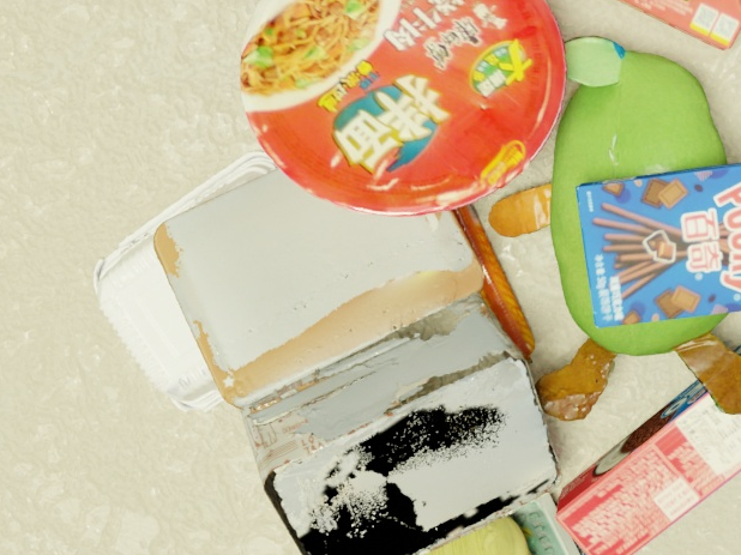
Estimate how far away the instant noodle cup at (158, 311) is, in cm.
77.0
